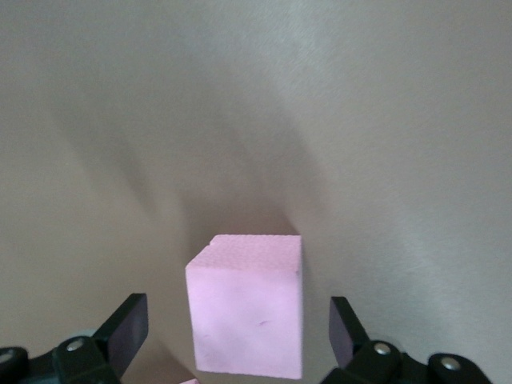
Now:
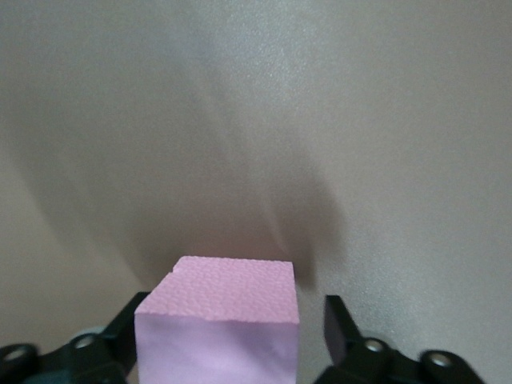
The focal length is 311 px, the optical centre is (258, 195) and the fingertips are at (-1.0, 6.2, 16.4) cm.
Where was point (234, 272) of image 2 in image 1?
[255, 243]
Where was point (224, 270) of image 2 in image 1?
[247, 242]
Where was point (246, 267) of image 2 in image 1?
[264, 240]
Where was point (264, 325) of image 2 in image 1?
[273, 273]
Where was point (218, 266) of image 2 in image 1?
[242, 240]
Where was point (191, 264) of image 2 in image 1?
[223, 239]
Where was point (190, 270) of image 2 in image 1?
[222, 243]
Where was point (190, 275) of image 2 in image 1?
[222, 246]
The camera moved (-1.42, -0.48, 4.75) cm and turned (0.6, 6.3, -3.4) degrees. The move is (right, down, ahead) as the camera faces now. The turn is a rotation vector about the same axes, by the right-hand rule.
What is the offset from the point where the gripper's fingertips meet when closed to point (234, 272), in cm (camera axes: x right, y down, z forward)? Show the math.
Same point in image 1: (255, 243)
Lens distortion: small
Corrected for the turn = (255, 243) rotated by (-0.6, -6.3, 3.4) degrees = (218, 245)
Parallax in y = 245 - 272 = -27 px
Pixels from centre = 245 - 195 = 50 px
Depth = (focal length * move down - pixels from centre * move ahead) / parallax = (311 * (-0.48) - 50 * 4.75) / (-27) = (-149.28 - 237.5) / (-27) = -386.78 / (-27) = 14.3 cm
Right of the camera = (x - centre x) * depth / focal length = (234 - 258) * 14.3 / 311 = -1.1 cm
Down from the camera = (y - centre y) * depth / focal length = (272 - 195) * 14.3 / 311 = 3.5 cm
Offset = (right, down, depth) - fingertips = (-1.1, 3.5, 14.3) - (-1.0, 6.2, 16.4) = (-0.1, -2.7, -2.1) cm
Between the fingers? no
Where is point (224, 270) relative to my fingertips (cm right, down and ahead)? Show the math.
Same point in image 1: (247, 242)
Lens distortion: small
Corrected for the turn = (247, 242) rotated by (-0.6, -6.3, 3.4) degrees = (210, 244)
Parallax in y = 244 - 270 = -26 px
Pixels from centre = 244 - 195 = 49 px
Depth = (focal length * move down - pixels from centre * move ahead) / parallax = (311 * (-0.48) - 49 * 4.75) / (-26) = (-149.28 - 232.75) / (-26) = -382.03 / (-26) = 14.7 cm
Right of the camera = (x - centre x) * depth / focal length = (224 - 258) * 14.7 / 311 = -1.6 cm
Down from the camera = (y - centre y) * depth / focal length = (270 - 195) * 14.7 / 311 = 3.5 cm
Offset = (right, down, depth) - fingertips = (-1.6, 3.5, 14.7) - (-1.0, 6.2, 16.4) = (-0.6, -2.7, -1.7) cm
Between the fingers? no
